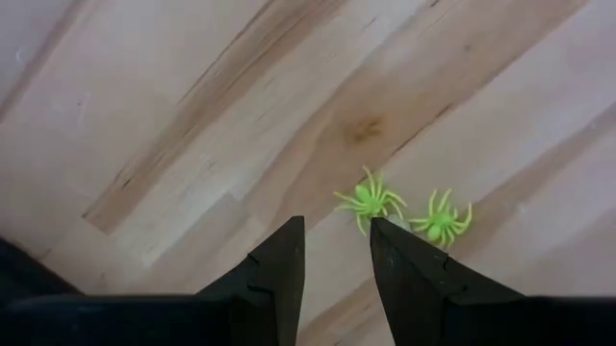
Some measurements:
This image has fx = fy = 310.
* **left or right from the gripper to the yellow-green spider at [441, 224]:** Right
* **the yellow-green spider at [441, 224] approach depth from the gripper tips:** 4.0 cm
